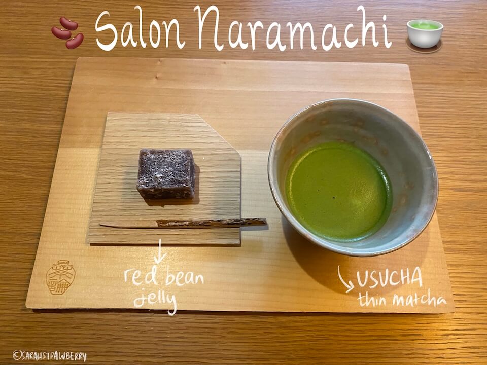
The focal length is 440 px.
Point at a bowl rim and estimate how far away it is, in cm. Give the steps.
Location: (314, 236)
Endpoints: (269, 152), (430, 221)
Apparent size = sqrt((430 - 269)^2 + (221 - 152)^2) = 175 px
True size: about 10.7 cm
Distance from the camera = focal length * true size / apparent size = 440 * 10.7 / 175 = 26.9 cm
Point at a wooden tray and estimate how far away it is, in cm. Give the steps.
Location: (261, 252)
Endpoints: (54, 179), (437, 221)
Apparent size = sqrt((437 - 54)^2 + (221 - 179)^2) = 385 px
True size: about 29.2 cm
Distance from the camera = focal length * true size / apparent size = 440 * 29.2 / 385 = 33.4 cm
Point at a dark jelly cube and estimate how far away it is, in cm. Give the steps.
Location: (166, 174)
Endpoints: (138, 172), (194, 175)
Apparent size = sqrt((194 - 138)^2 + (175 - 172)^2) = 56 px
True size: about 4.0 cm
Distance from the camera = focal length * true size / apparent size = 440 * 4.0 / 56 = 31.4 cm
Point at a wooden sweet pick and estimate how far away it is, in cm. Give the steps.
Location: (185, 224)
Endpoints: (100, 224), (266, 222)
Apparent size = sqrt((266 - 100)^2 + (224 - 222)^2) = 166 px
True size: about 12.3 cm
Distance from the camera = focal length * true size / apparent size = 440 * 12.3 / 166 = 32.6 cm
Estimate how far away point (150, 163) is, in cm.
31.8
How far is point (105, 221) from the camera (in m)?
0.326
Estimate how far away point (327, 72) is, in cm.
39.3
